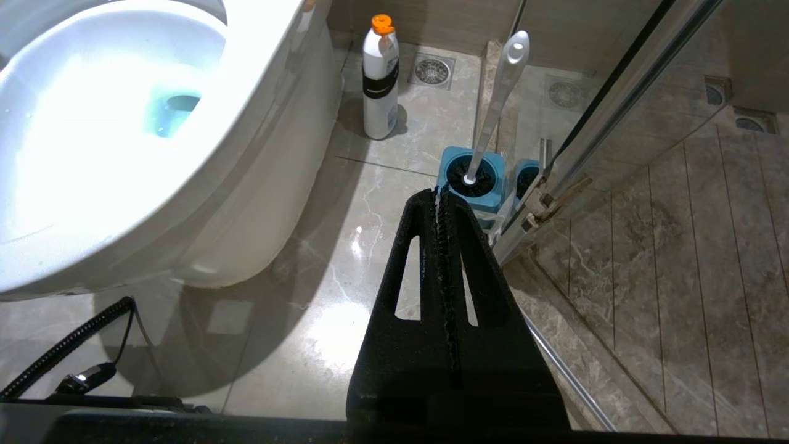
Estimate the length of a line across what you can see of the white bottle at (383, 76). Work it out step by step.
True size ~ 6.5 cm
Opposite edges: (362, 76), (397, 76)
Size in pixels = 397 - 362 = 35 px
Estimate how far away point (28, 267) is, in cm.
29.2
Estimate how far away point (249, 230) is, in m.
0.63
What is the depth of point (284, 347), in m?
0.68
